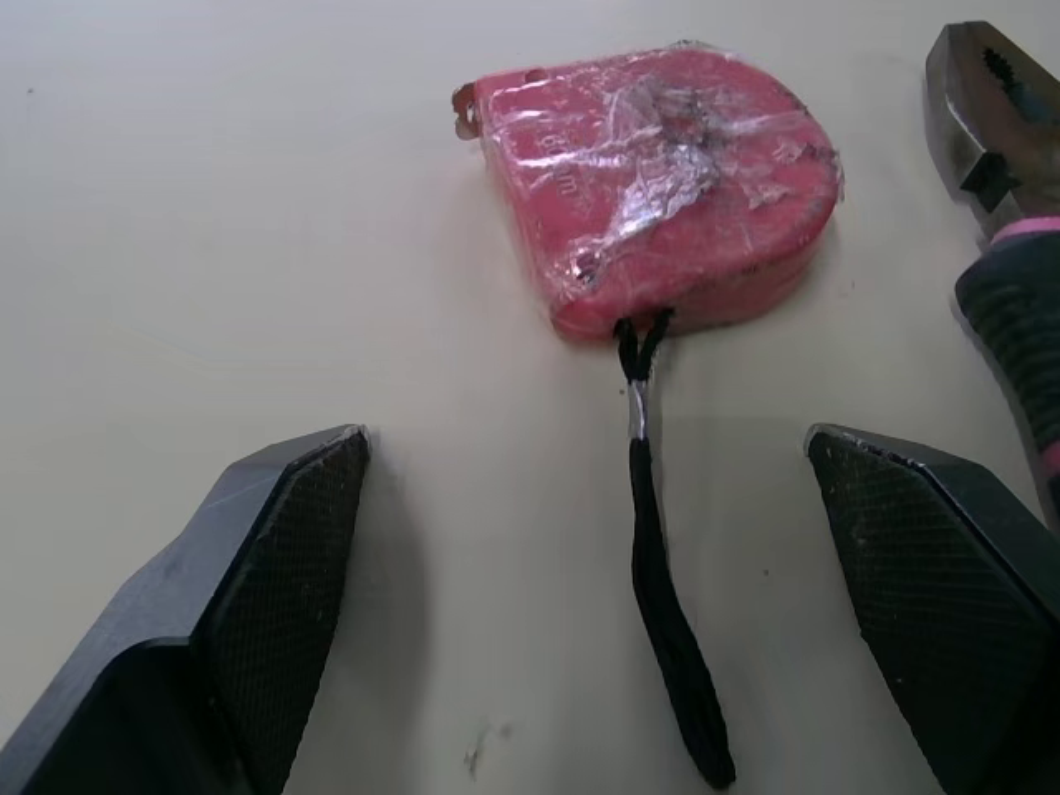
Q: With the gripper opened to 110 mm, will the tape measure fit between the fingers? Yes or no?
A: Yes
